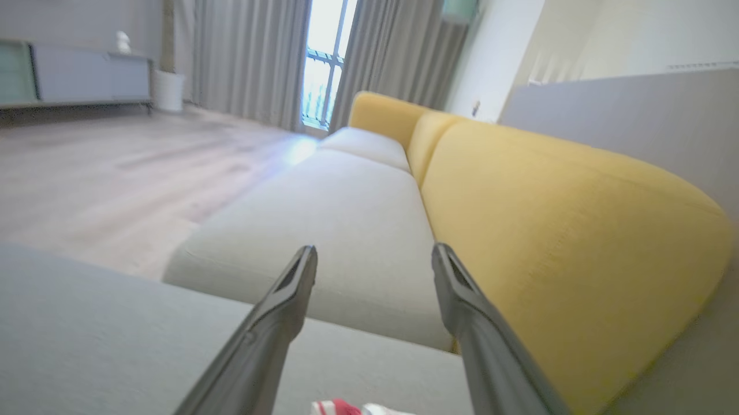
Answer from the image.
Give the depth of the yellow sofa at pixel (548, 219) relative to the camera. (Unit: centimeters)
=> 43.0 cm
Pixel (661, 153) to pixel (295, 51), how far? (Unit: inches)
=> 135.6 in
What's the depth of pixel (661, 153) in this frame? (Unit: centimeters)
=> 58.3 cm
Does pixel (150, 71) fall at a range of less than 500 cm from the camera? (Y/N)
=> Y
